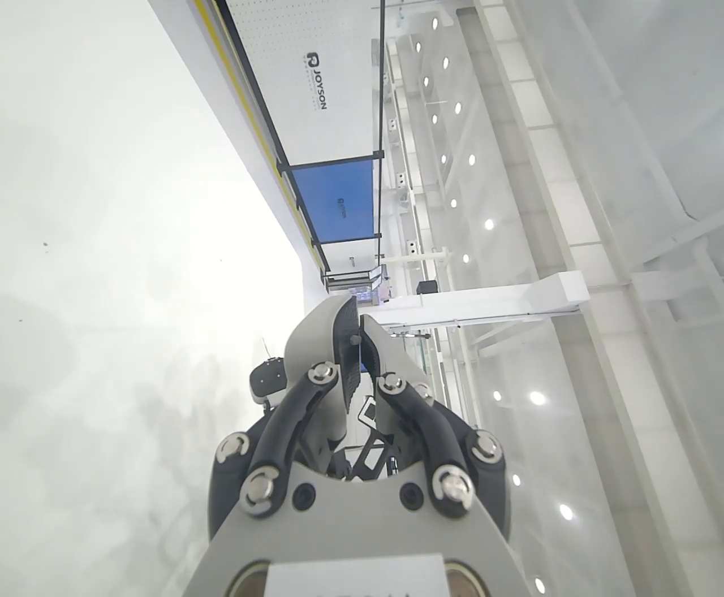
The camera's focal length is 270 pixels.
Where along the depth axis is the spot at pixel (478, 83), counting from the camera?
Answer:
Looks like 13.1 ft.
From the camera's point of view, how much farther is the spot at pixel (494, 59) than the spot at pixel (590, 438)?
Answer:
About 3.1 ft.
Is it the spot at pixel (272, 158) or the spot at pixel (360, 188) that's closer to the camera?
Answer:
I'd say the spot at pixel (272, 158).
Estimate how far from the lens the spot at pixel (541, 207) is.
Answer:
10.9 ft.
dist the spot at pixel (590, 438) to the spot at pixel (360, 188)?
Answer:
12.2 ft or so.
